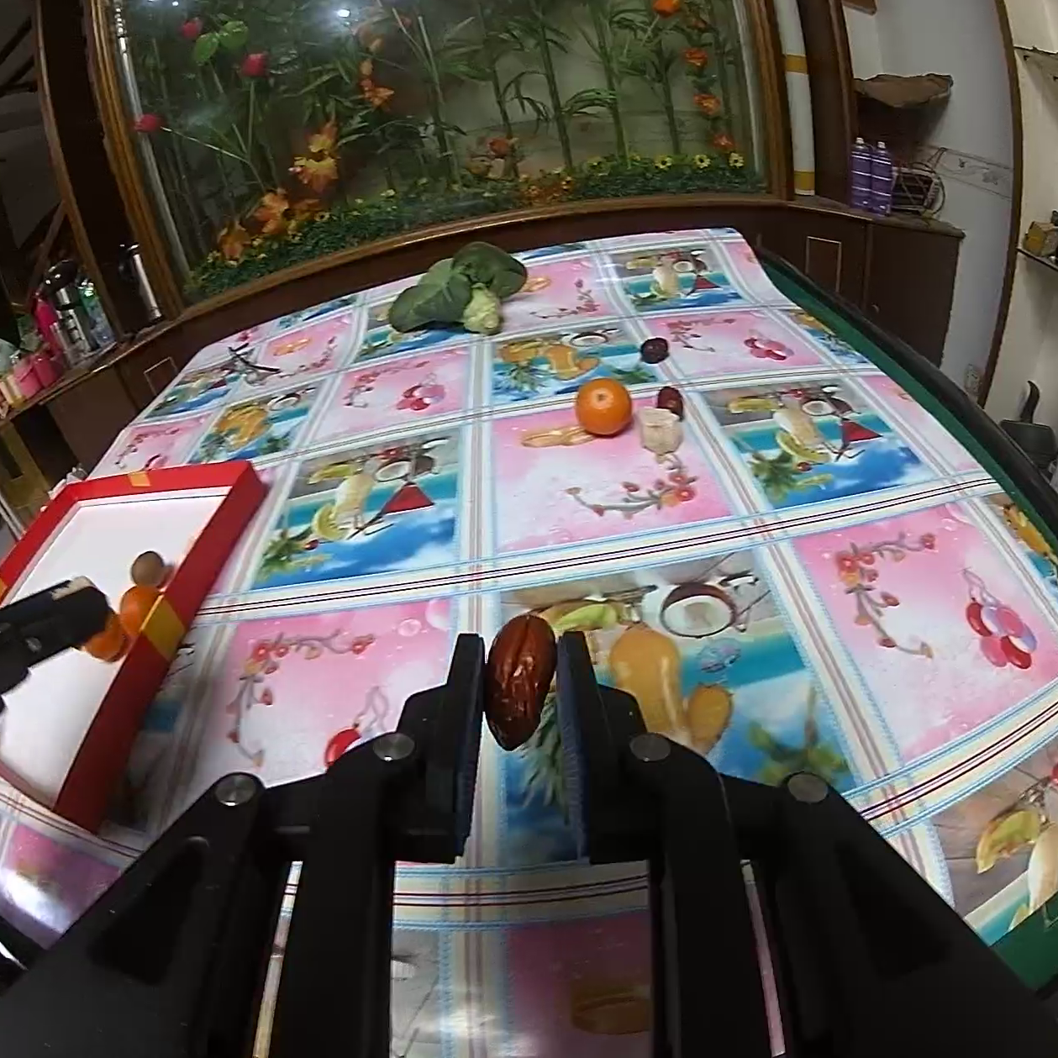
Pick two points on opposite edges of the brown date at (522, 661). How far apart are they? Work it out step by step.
Real size: about 3.3 cm
Edge pixels: (503, 748), (533, 613)
Apparent size = sqrt((533 - 503)^2 + (748 - 613)^2) = 138 px
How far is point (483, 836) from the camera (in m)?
0.146
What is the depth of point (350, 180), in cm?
106.6
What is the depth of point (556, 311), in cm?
48.1
